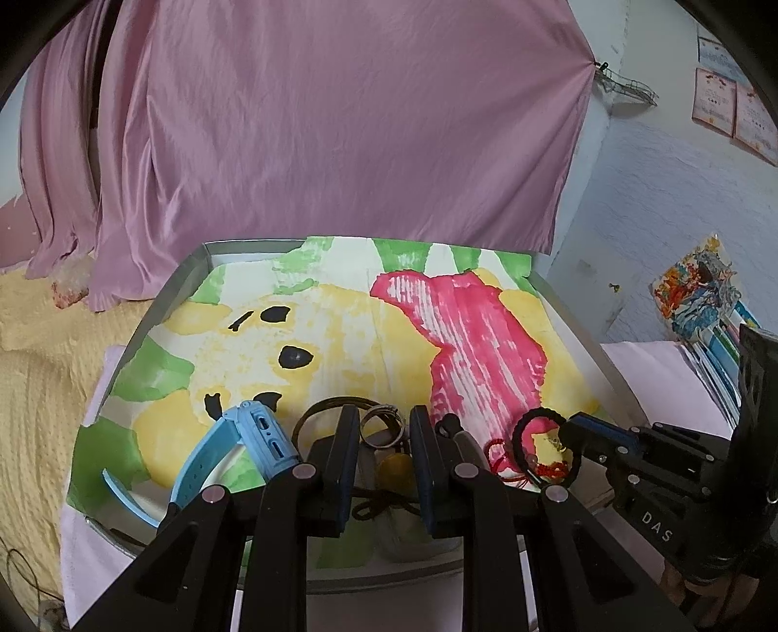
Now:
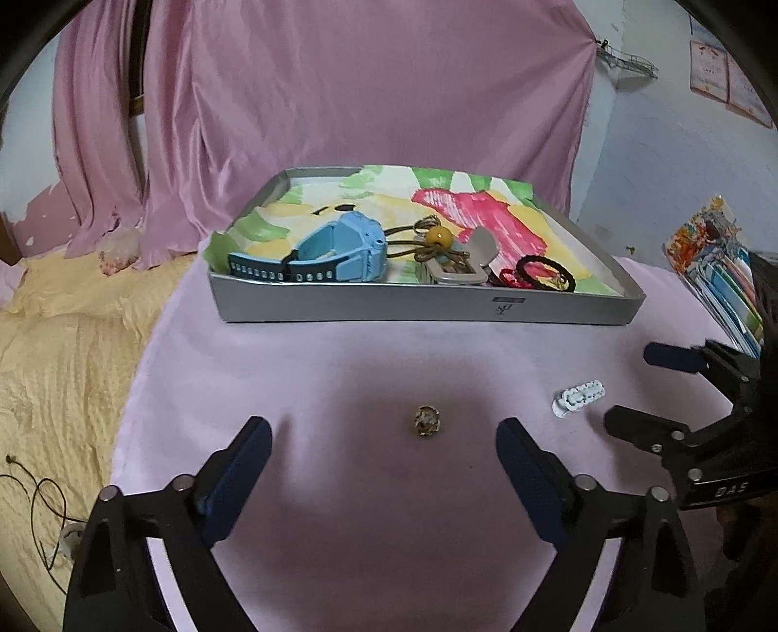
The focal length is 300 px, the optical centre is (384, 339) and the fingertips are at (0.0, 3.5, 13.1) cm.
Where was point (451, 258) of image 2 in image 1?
[412, 509]
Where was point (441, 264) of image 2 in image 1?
[395, 525]
